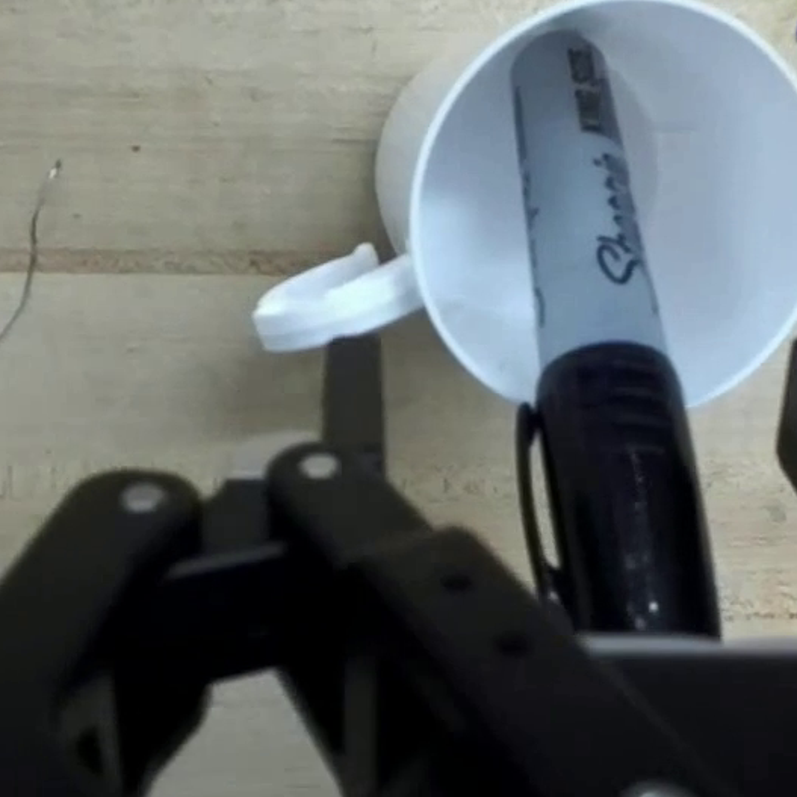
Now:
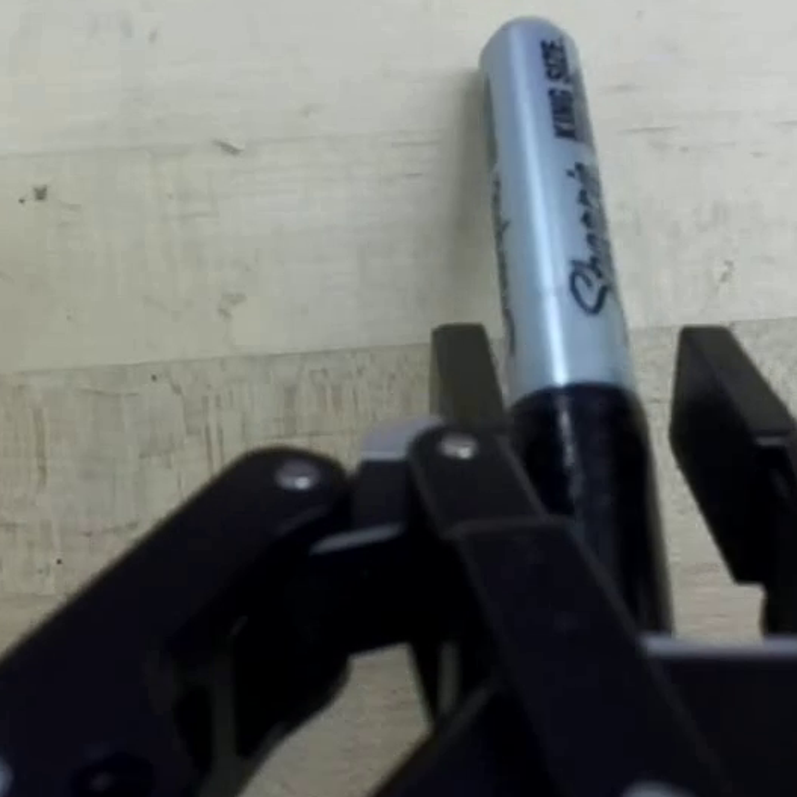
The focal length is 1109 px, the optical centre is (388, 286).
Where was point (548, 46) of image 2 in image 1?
moved
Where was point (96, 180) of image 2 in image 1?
out of view
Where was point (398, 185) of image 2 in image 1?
out of view
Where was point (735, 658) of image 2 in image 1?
on the gripper
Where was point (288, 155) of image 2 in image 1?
out of view
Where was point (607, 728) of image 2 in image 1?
on the gripper
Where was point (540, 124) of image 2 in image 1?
moved
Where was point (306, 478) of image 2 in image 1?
on the gripper
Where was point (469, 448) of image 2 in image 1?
on the gripper
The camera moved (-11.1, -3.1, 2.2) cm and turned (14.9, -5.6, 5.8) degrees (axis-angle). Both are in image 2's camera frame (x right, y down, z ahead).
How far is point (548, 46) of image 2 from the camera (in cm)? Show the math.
Match in image 1: it moved, so can't triangulate
Depth by eye ≈ 21.4 cm
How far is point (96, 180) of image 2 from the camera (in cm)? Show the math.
Match in image 1: out of view, so can't triangulate
Depth by eye ≈ 23.6 cm
